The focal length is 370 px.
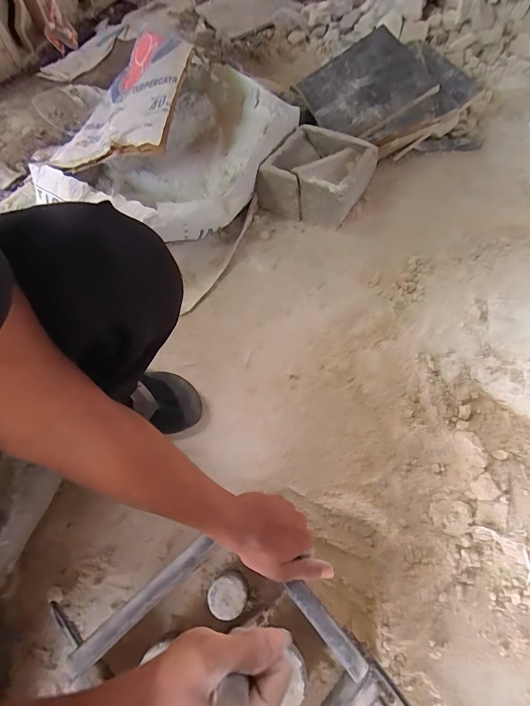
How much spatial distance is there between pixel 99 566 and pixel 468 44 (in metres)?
1.579

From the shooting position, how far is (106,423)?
0.269 m

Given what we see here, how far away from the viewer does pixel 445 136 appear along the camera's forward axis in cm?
94.4

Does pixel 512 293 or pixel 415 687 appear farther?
pixel 512 293

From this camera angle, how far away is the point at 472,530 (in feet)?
1.729

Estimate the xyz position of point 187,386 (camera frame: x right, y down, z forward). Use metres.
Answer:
(-0.134, 0.058, 0.647)

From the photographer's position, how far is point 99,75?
3.331 ft

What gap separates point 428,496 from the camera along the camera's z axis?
56.5cm

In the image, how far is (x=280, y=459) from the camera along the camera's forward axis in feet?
1.988

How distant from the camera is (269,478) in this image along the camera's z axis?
59.8 cm

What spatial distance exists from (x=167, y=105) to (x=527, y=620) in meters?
0.995

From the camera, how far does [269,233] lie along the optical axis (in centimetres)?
79.9

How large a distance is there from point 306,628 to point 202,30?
58.34 inches

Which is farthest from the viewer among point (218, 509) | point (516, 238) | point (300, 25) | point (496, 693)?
point (300, 25)

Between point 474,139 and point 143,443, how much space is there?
3.530ft

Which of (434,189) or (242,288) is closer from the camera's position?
(242,288)

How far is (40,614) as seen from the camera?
517 millimetres

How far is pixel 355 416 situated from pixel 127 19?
1.356 metres

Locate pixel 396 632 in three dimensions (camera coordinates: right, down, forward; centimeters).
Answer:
(17.2, 36.6, 48.8)

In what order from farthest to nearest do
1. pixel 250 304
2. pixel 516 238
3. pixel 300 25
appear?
1. pixel 300 25
2. pixel 516 238
3. pixel 250 304

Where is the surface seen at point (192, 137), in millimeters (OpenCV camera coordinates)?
(-163, -490, 848)

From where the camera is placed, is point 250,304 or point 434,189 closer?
point 250,304

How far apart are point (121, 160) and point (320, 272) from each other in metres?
0.494
